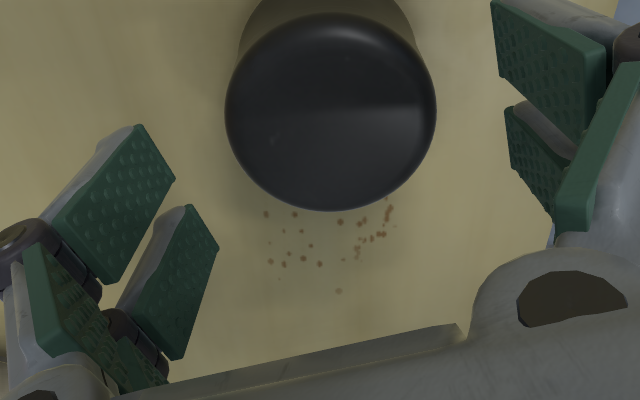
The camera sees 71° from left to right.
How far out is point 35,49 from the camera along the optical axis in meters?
0.19

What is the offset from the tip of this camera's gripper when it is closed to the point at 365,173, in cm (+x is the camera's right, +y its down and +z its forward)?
(1.2, 0.4, 2.0)

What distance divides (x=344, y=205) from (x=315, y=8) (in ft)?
0.21

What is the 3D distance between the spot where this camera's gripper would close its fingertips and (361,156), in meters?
0.02

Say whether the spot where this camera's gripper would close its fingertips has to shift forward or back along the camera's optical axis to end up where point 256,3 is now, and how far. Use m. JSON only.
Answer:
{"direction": "forward", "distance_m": 0.052}

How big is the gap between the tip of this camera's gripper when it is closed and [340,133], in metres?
0.01

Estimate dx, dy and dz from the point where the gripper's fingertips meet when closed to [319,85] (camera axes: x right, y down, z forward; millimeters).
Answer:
(-4, -21, 3)

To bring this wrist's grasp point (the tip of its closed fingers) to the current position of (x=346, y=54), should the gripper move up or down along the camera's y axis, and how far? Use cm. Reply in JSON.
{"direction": "up", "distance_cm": 2.8}

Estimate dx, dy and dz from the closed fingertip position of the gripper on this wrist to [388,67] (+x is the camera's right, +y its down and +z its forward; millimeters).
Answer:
(16, -25, 0)

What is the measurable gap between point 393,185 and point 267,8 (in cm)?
7.6

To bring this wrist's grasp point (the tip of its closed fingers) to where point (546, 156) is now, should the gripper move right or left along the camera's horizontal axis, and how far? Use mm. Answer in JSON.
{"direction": "right", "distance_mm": 49}

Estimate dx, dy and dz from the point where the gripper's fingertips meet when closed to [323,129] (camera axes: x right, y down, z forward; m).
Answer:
(-0.002, -0.009, 0.011)

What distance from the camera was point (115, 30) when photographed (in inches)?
7.32

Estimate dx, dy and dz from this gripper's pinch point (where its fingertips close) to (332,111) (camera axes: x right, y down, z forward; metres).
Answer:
(0.000, -0.014, 0.008)

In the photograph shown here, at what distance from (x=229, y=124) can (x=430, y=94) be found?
0.06m

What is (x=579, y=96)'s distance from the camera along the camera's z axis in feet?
0.26

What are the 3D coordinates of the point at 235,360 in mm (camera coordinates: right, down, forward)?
(-59, 112, 312)

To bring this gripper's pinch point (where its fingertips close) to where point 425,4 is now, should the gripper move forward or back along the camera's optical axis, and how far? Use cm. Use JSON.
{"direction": "forward", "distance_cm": 5.2}

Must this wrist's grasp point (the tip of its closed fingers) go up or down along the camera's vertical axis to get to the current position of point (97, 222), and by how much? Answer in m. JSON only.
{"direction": "down", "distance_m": 0.018}

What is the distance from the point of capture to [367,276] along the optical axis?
0.875 ft
